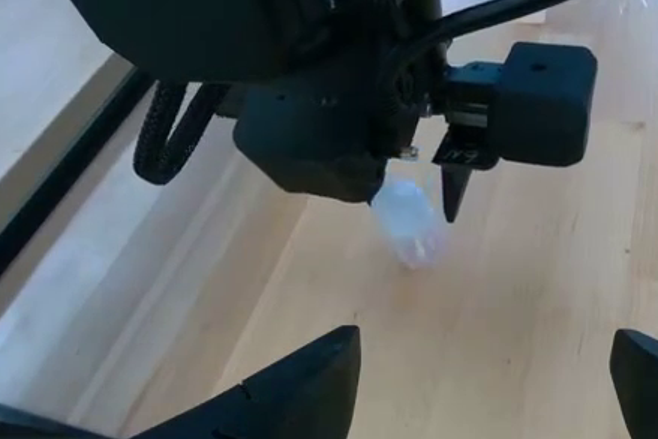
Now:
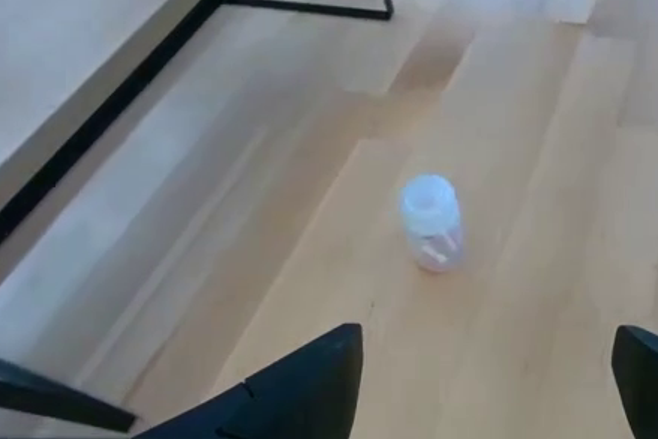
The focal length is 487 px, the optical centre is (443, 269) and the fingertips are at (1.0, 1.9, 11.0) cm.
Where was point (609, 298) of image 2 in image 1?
[585, 285]
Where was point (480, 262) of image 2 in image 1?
[459, 259]
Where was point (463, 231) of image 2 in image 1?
[442, 230]
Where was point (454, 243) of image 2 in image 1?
[433, 241]
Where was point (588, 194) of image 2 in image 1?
[558, 185]
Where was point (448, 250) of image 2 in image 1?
[428, 249]
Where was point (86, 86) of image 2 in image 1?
[51, 129]
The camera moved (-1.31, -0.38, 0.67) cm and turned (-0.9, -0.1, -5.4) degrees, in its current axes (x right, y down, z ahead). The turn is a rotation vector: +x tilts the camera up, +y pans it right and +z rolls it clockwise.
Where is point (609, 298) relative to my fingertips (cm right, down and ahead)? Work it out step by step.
Same point in image 1: (585, 285)
Lens distortion: small
With the camera's turn undone = (585, 285) rotated by (0.9, 0.1, 5.4) degrees = (584, 291)
Disparity in x = 584 - 609 = -25 px
Pixels from centre = 584 - 443 = 141 px
Depth = (focal length × move right - pixels from centre × move ahead) / disparity = (487 × (-1.31) - 141 × 0.67) / (-25) = (-637.97 - 94.47) / (-25) = -732.44 / (-25) = 29.3 cm
Right of the camera = (x - centre x) × depth / focal length = (609 - 443) × 29.3 / 487 = 10.0 cm
Down from the camera = (y - centre y) × depth / focal length = (298 - 269) × 29.3 / 487 = 1.7 cm
From the fingertips = (right, down, depth) - fingertips = (10.0, 1.7, 29.3) - (1.0, 1.9, 11.0) = (9.0, -0.2, 18.3) cm
Would closing now pinch that exact spot? no
